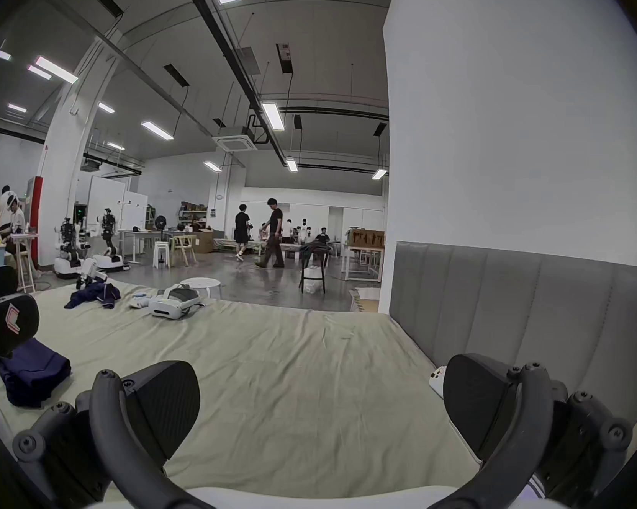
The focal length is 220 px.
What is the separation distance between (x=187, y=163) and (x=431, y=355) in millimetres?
9553

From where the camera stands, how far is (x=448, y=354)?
1.667ft

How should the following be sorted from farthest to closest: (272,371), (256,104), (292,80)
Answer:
1. (292,80)
2. (256,104)
3. (272,371)

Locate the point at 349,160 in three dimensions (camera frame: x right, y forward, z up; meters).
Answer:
(1.201, 7.816, 3.625)

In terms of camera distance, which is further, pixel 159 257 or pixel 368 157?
pixel 368 157

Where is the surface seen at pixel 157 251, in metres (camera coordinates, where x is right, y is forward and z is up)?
(-3.333, 3.728, 0.062)

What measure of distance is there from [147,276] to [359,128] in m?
7.807

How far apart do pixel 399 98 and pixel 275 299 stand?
8.541ft

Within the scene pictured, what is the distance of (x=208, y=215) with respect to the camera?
23.743ft

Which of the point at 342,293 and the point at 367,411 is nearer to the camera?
the point at 367,411

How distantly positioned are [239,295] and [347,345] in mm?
2453

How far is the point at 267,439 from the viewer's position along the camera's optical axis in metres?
0.300

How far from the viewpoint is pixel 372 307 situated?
2.655m

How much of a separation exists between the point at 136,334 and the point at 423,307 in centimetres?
102.0

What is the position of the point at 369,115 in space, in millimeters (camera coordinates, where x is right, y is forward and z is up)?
(1165, 4270, 3191)

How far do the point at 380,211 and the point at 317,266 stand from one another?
16.024ft

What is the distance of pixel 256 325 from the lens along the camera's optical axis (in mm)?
823

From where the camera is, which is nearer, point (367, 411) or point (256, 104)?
point (367, 411)

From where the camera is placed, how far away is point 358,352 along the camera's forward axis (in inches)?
26.35

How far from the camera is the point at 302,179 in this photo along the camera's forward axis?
7.542m

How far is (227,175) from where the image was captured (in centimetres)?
738.4

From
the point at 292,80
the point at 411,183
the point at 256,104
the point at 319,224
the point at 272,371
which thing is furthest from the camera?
the point at 319,224

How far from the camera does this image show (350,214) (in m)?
7.379
